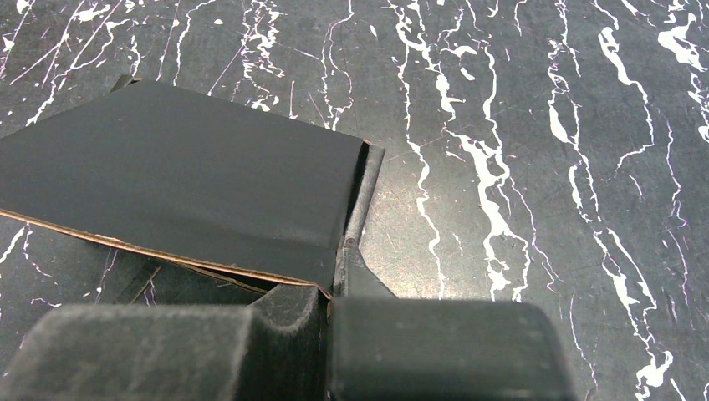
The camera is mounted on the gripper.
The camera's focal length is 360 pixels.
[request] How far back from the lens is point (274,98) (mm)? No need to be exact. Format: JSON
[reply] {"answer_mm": 216}
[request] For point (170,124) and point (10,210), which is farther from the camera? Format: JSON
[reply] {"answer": "point (170,124)"}
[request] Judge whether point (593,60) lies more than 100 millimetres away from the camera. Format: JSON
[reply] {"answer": true}
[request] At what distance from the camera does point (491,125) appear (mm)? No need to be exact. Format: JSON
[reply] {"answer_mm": 219}
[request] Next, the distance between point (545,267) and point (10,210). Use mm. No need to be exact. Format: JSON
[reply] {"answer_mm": 218}
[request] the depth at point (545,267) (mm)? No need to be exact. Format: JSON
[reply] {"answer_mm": 186}
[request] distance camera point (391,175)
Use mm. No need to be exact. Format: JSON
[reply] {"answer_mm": 201}
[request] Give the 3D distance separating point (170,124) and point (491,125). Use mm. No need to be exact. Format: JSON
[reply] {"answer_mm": 174}
